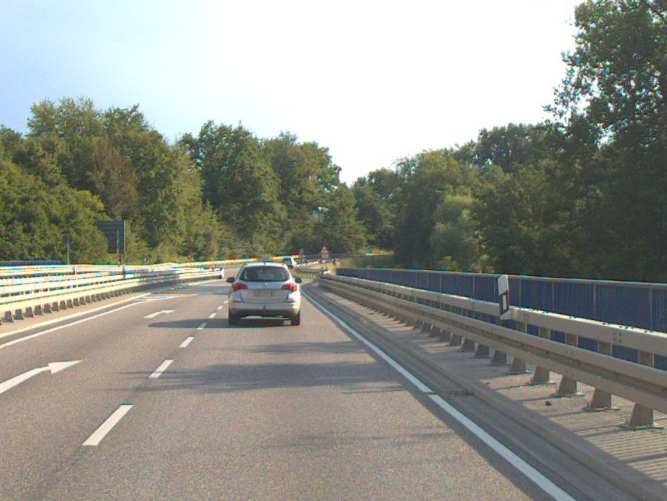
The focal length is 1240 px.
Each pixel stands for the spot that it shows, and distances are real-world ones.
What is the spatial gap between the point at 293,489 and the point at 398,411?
170 inches

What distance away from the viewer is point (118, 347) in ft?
65.3

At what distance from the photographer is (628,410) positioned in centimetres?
1160

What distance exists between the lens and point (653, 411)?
11.0 m

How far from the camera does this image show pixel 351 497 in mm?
8066

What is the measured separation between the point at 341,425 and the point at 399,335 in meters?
11.9

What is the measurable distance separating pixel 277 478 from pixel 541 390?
17.8 ft

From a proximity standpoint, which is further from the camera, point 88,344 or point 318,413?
point 88,344

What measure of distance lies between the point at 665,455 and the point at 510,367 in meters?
6.92

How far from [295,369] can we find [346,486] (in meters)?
8.39

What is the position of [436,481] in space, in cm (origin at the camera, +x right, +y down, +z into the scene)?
(72, 154, 871)

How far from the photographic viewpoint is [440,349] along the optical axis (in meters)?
19.4

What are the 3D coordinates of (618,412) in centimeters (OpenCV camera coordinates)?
(265, 144, 1163)

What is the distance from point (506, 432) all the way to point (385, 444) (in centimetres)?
146

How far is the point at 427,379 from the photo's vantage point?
15675 millimetres

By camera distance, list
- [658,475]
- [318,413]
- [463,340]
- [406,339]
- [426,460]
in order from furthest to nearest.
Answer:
[406,339] > [463,340] > [318,413] > [426,460] > [658,475]

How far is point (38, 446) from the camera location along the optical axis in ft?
33.0

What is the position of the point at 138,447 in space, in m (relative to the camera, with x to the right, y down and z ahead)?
(-1.58, 1.52, 10.01)

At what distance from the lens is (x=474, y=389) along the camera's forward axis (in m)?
14.7

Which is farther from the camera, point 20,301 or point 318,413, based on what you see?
point 20,301

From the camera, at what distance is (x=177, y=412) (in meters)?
12.2

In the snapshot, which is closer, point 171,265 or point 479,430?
point 479,430

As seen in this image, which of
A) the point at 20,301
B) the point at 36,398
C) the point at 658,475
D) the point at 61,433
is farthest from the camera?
the point at 20,301
